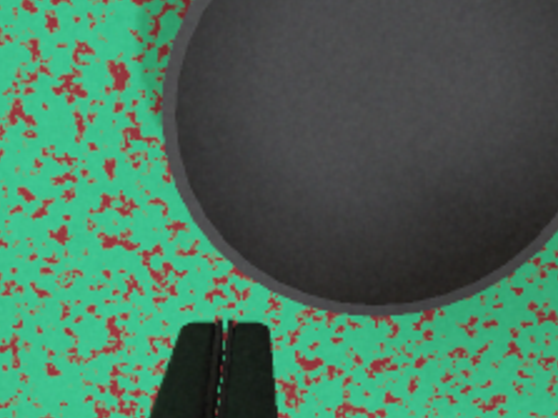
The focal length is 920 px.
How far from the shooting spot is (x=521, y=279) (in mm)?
238

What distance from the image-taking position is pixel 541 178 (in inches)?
8.31

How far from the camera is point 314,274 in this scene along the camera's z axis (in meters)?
0.22

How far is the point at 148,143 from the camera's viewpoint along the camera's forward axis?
0.729 feet

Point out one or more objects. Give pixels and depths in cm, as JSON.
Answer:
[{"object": "bowl", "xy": [384, 101], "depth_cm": 21.4}]

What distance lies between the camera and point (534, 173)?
0.697 feet
